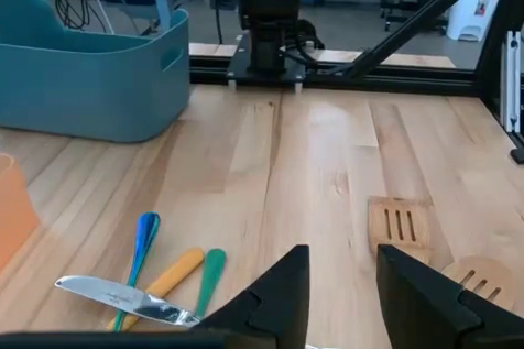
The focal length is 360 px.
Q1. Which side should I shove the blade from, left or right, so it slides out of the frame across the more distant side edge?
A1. left

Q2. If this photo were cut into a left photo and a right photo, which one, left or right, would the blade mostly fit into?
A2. left

